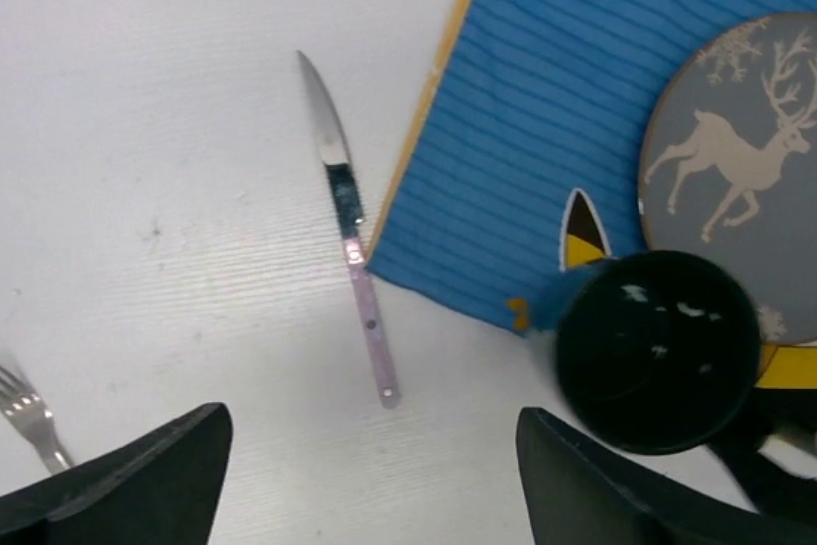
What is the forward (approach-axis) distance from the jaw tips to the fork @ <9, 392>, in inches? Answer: 5.1 in
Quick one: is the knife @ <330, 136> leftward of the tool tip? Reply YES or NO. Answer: YES
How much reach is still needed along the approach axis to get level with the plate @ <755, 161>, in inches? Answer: 10.3 in
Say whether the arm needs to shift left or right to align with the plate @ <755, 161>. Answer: right
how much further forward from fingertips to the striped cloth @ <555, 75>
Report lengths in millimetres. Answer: 291 mm
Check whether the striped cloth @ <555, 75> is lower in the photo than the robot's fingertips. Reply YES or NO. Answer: NO
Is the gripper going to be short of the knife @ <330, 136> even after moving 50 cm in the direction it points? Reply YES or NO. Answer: NO
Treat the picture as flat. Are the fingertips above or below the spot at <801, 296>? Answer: below
